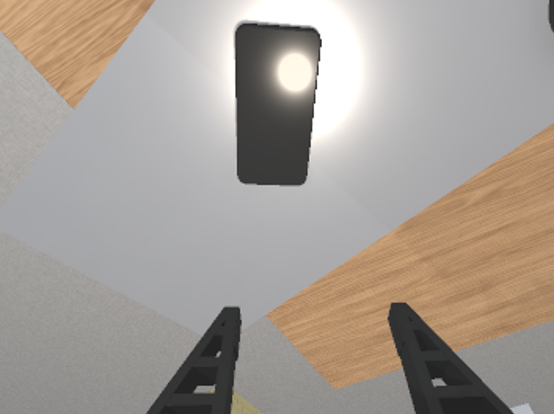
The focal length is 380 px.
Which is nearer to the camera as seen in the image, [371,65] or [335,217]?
[371,65]

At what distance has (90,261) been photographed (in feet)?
1.560

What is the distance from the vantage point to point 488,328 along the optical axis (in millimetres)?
577

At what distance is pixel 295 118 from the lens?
14.48 inches

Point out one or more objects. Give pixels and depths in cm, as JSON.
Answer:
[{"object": "phone", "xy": [275, 102], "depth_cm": 35.9}]

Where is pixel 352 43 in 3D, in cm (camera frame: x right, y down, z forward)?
(6.6, -14.1, 33.9)

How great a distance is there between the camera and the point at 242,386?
225.0 centimetres

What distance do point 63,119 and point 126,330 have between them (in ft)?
3.601

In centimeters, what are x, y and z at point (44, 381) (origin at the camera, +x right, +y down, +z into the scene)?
(-131.9, 100.0, 215.5)

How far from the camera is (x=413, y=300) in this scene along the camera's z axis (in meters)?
0.534

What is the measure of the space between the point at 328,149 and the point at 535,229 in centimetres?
29.4

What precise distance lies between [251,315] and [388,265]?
207 millimetres

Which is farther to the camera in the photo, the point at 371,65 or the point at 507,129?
the point at 507,129

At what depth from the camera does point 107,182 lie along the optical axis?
0.413m

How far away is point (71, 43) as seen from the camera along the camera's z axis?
337mm

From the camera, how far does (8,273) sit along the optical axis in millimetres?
1671

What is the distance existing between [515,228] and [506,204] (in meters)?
0.044
